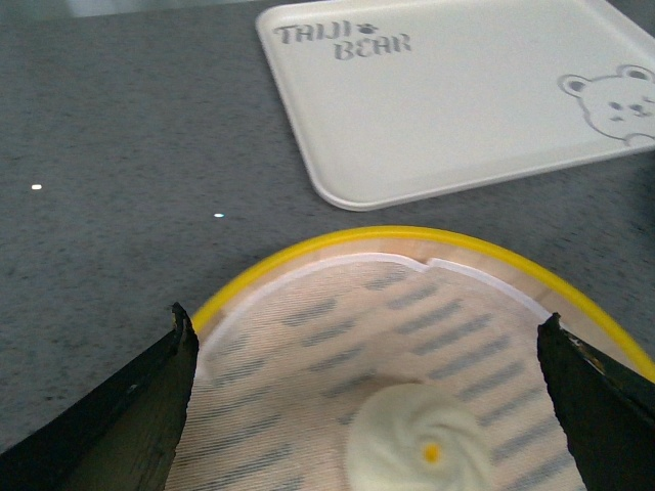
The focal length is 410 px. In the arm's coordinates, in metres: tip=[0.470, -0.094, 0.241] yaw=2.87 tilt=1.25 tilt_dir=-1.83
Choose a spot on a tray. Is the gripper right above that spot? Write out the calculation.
Tray: at (420, 115)
Spot straight below the gripper: (348, 442)
Error right in the picture ≈ 0.067 m
Error up in the picture ≈ 0.265 m
Picture right, in the arm's axes = (cos(yaw), sin(yaw)) = (cos(2.87), sin(2.87)) = (-0.963, 0.268)
Picture up, in the arm's axes = (-sin(yaw), cos(yaw)) = (-0.268, -0.963)
Move = error right × picture right + error up × picture up = 0.067 × (-0.963, 0.268) + 0.265 × (-0.268, -0.963) = (-0.136, -0.237) m
Target = tip + move = (0.470, -0.094) + (-0.136, -0.237) = (0.334, -0.331) m
Distance to move = √((-0.136)² + (-0.237)²) = 0.273 m
Lined up (within 0.02 m)? 0.273 ≥ 0.02, so no
